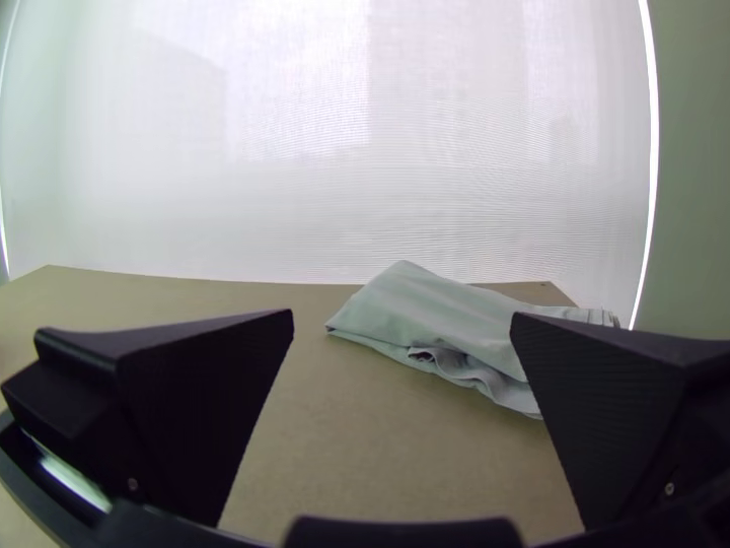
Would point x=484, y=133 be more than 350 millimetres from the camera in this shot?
Yep.
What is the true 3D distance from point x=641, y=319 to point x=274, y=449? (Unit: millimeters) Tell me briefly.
In the real scene, point x=641, y=319 and point x=274, y=449 are separated by 781 millimetres, point to point.
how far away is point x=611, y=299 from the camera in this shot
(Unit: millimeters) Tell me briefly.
From the lens, point x=611, y=299 is about 596 millimetres away.
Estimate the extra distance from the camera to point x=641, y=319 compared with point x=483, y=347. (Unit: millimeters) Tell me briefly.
Compared with point x=483, y=347, point x=641, y=319 is farther from the lens by 305 millimetres.
